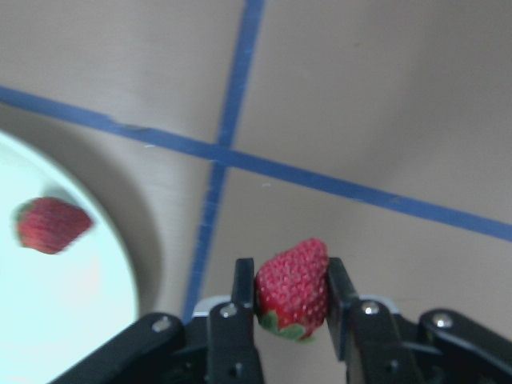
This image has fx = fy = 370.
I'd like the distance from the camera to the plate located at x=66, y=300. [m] 0.236 metres
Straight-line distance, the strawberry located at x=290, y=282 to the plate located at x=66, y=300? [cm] 17.4 centimetres
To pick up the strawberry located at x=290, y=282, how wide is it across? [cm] 2.6 centimetres
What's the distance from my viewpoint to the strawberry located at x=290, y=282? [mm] 131 millimetres
